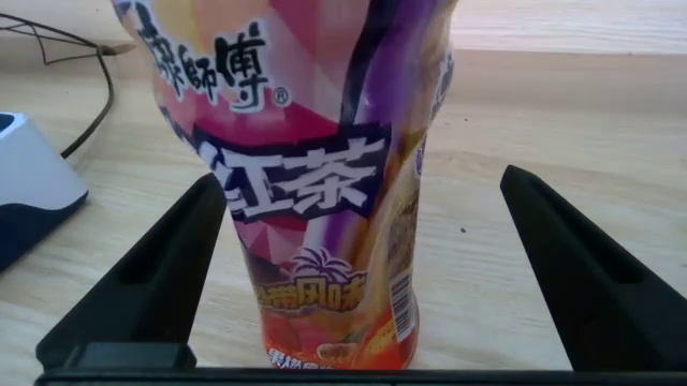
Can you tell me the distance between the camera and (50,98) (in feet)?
1.337

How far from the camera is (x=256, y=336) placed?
17.6 centimetres

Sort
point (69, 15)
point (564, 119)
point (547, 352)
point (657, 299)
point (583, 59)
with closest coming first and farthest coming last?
point (657, 299) < point (547, 352) < point (564, 119) < point (583, 59) < point (69, 15)

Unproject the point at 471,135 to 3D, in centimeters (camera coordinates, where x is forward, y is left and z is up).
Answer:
(28.3, -10.5, 4.7)

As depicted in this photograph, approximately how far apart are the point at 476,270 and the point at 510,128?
0.148m

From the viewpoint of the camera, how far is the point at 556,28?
14.41 inches

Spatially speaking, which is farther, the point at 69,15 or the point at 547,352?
the point at 69,15

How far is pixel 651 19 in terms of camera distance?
338 mm

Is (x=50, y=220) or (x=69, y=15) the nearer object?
(x=50, y=220)

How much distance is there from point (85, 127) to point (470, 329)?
0.388m

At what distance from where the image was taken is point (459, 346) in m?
0.165

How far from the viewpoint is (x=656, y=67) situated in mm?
337

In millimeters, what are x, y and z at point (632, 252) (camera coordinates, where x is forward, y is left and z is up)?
(195, -162, -32)

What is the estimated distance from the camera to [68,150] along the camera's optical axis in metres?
0.289

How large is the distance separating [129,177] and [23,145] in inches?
2.96

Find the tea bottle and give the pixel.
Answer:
(311,182)

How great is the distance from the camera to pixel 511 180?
4.60 inches

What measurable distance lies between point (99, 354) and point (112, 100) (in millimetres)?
409
